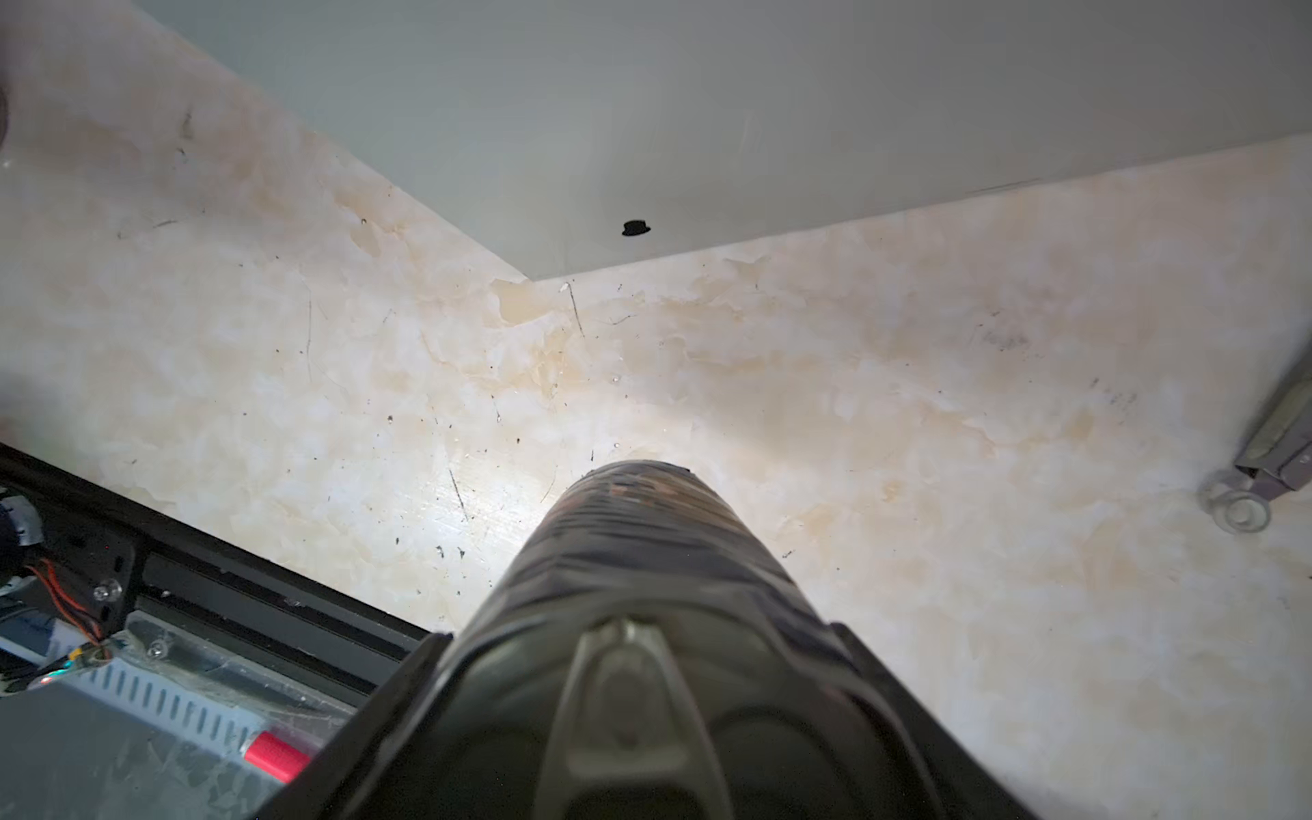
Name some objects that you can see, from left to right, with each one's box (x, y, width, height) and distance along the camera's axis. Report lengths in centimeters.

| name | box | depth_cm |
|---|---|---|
| gray flat panel | [140, 0, 1172, 278] | 13.6 |
| red plastic part | [243, 731, 68, 52] | 30.4 |

